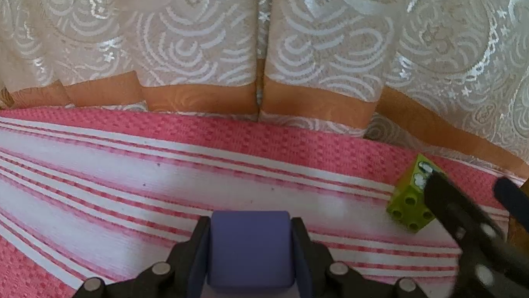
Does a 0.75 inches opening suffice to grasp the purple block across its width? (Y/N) N.
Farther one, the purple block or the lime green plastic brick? The lime green plastic brick.
